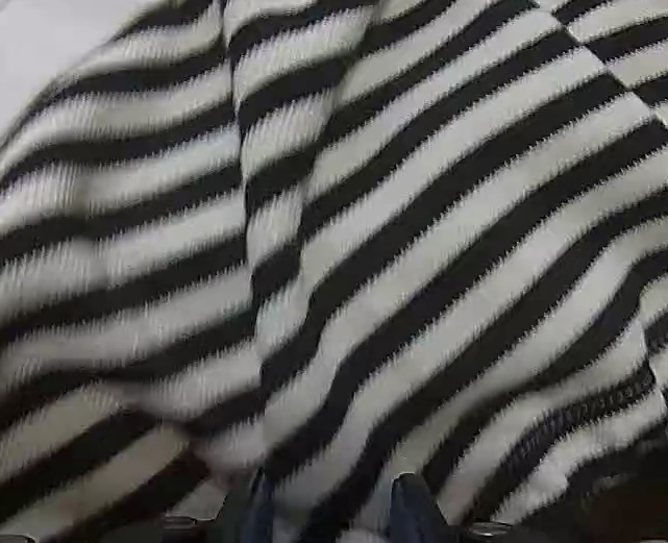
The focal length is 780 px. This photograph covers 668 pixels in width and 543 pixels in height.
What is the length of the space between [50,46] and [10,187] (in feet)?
0.126

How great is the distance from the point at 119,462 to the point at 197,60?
0.082 m

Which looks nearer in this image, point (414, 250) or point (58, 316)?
point (58, 316)

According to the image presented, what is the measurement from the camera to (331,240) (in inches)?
6.20

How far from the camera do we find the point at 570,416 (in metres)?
0.157

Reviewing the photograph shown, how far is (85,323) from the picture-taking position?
13.9 centimetres

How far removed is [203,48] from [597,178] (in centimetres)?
9.0

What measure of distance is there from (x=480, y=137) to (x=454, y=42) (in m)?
0.025

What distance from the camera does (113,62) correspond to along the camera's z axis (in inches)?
5.92

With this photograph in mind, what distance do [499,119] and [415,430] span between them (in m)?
0.070

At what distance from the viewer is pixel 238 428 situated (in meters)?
0.145

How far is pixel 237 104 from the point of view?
0.154 meters

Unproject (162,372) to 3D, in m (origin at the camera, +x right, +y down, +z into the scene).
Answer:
(-0.032, 0.019, 0.143)

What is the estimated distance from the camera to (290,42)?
15.9 centimetres

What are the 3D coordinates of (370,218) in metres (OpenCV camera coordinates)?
(0.007, -0.011, 0.159)

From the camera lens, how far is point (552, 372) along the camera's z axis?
158mm

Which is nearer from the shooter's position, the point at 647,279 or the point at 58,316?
the point at 58,316

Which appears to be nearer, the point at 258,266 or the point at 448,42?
the point at 258,266

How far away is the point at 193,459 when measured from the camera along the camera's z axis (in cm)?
14.2

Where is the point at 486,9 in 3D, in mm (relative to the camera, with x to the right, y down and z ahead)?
(36, -62, 174)
